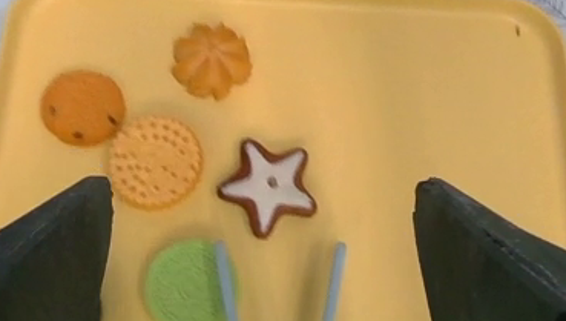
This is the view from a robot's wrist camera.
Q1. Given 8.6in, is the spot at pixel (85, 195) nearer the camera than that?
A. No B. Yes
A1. B

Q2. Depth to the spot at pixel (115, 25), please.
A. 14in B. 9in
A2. A

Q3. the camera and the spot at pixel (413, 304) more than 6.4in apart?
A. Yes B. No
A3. A

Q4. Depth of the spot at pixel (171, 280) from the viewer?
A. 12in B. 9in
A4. A

